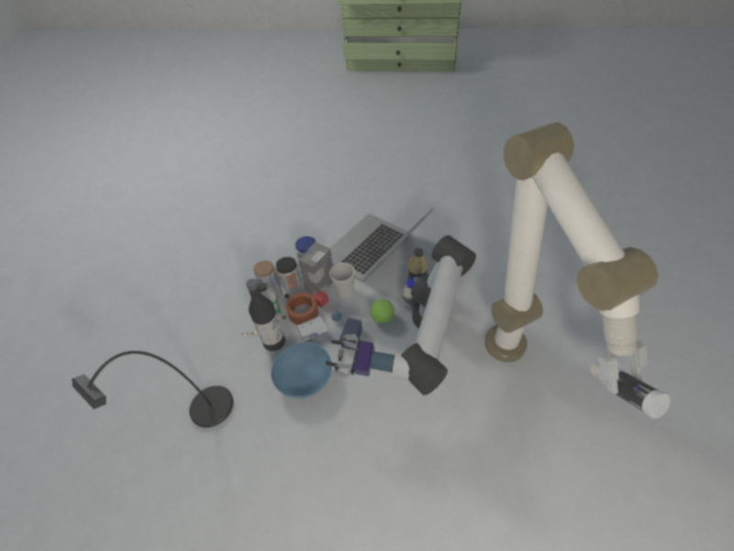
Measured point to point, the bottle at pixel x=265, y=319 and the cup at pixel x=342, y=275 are 0.36 m apart.
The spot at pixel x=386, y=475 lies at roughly 1.13 m from the camera.
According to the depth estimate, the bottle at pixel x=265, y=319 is 1.27 m from the camera.
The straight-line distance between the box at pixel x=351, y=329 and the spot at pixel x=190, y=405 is 0.53 m.
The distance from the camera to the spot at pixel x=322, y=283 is 1.52 m.
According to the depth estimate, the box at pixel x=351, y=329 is 1.38 m from the camera.
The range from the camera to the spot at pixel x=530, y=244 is 1.04 m.
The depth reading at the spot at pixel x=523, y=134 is 0.89 m.
